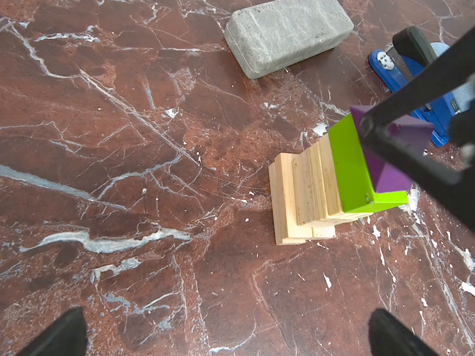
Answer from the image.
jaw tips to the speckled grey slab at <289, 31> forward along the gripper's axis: 11.3 in.
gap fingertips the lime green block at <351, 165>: 5.5 in.
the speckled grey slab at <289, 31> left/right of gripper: Right.
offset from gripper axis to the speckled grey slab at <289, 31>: Right: 2.8 in / up: 2.9 in.
